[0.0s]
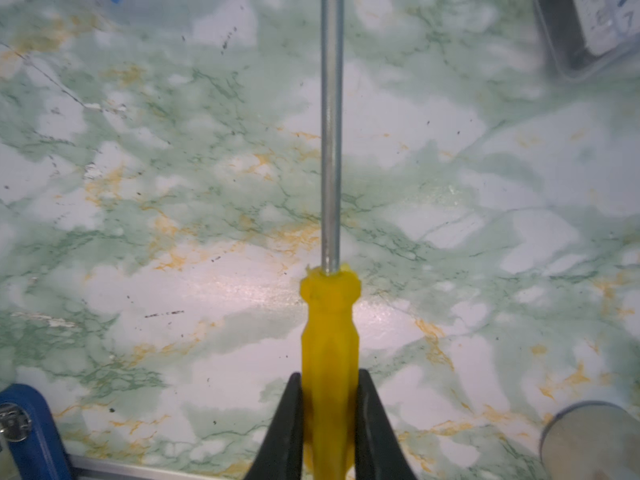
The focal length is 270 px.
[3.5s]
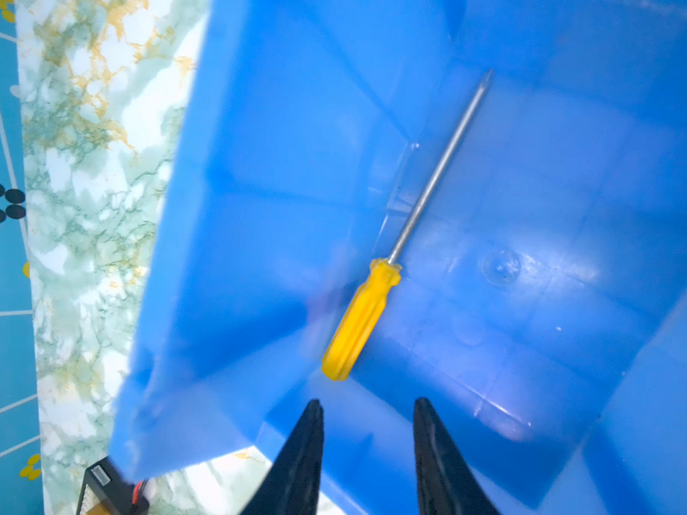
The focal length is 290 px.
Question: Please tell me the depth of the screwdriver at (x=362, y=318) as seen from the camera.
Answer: ~15.3 centimetres

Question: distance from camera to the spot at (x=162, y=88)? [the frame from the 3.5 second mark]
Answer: ~23.0 centimetres

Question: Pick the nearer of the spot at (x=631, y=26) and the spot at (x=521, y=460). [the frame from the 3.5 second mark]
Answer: The spot at (x=631, y=26)

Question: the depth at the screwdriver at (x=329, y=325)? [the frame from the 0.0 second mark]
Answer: ~7.5 centimetres

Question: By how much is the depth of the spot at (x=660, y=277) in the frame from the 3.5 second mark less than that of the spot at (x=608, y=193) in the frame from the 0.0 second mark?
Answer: 4.5 centimetres

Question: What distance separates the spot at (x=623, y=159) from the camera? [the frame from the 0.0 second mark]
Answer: ~15.2 centimetres

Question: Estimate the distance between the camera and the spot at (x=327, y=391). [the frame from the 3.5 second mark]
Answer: ~15.9 centimetres

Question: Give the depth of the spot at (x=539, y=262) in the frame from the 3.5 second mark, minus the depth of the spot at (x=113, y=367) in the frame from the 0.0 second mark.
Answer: -6.4 centimetres

